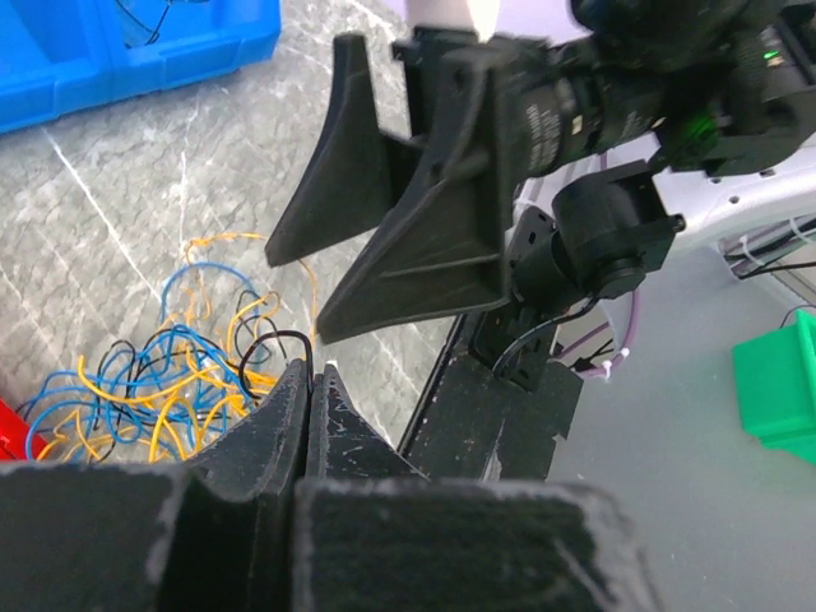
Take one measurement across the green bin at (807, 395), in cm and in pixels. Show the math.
Actual size ≈ 15.0 cm
Edges: (807, 314), (807, 460)
Size in the image = 460 − 314 = 146 px
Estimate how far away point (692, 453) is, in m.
0.515
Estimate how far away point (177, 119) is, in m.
0.454
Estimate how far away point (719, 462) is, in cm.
52.5
